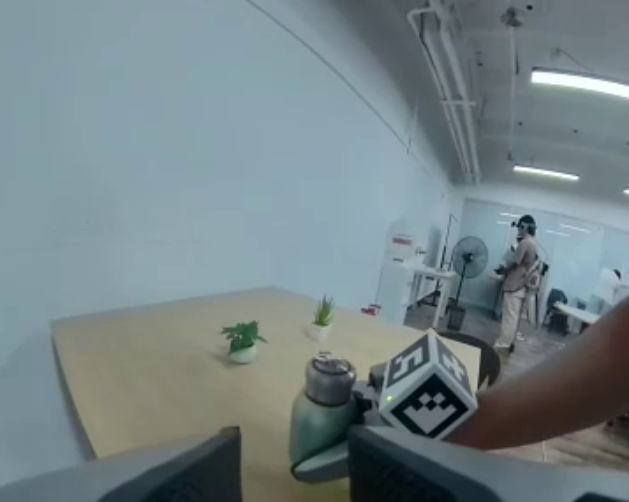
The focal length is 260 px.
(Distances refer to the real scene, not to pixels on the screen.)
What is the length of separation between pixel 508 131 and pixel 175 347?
252.42 inches

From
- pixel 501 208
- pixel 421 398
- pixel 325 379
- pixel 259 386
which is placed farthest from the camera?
pixel 501 208

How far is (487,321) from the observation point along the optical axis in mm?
4383

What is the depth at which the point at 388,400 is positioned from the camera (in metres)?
0.201

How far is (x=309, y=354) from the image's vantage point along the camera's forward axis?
2.183 feet

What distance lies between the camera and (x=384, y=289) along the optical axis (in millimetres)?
2967

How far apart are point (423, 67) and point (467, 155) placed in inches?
71.65

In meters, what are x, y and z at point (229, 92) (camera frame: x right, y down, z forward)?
(-0.371, -0.735, 1.119)

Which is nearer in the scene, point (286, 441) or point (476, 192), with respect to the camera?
point (286, 441)

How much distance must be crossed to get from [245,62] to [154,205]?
827 mm

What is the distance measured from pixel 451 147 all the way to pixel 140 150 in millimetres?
5930

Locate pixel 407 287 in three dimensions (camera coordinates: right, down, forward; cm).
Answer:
(108.4, 41.0, 298.4)

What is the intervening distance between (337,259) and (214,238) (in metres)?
1.137

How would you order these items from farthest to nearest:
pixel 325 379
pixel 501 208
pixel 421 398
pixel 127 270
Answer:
1. pixel 501 208
2. pixel 127 270
3. pixel 325 379
4. pixel 421 398

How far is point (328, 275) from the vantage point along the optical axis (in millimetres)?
2012

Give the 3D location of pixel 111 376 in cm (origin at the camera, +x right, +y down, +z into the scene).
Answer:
(-41.1, 24.2, 41.4)

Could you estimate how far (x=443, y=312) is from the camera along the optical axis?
4.322 metres

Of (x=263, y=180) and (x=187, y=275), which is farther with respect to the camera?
(x=263, y=180)

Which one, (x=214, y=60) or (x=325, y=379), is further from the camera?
(x=214, y=60)

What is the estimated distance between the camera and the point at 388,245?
2.978 meters

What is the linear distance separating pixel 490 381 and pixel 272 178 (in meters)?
1.451

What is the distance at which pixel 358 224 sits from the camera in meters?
2.312

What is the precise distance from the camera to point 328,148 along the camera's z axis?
70.82 inches
